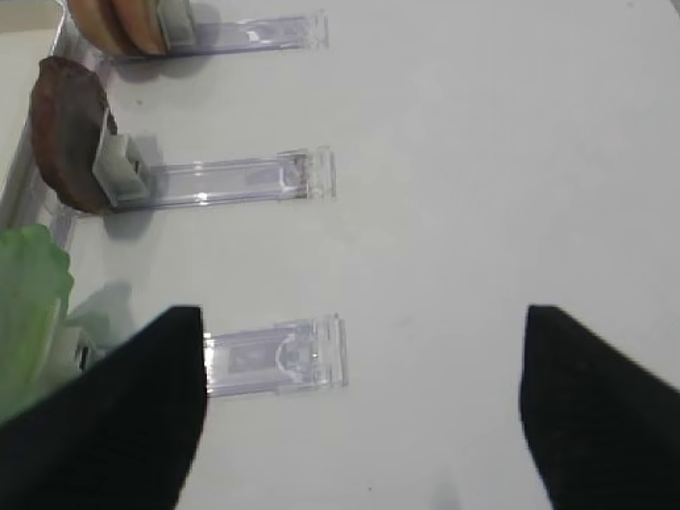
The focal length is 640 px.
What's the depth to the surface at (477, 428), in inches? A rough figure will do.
13 in
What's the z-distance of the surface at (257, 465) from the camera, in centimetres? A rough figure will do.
32 cm
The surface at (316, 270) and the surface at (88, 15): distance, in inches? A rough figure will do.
9 in
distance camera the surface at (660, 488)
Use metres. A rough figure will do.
0.07 m
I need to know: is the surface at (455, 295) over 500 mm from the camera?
No
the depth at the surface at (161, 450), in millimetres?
102 mm
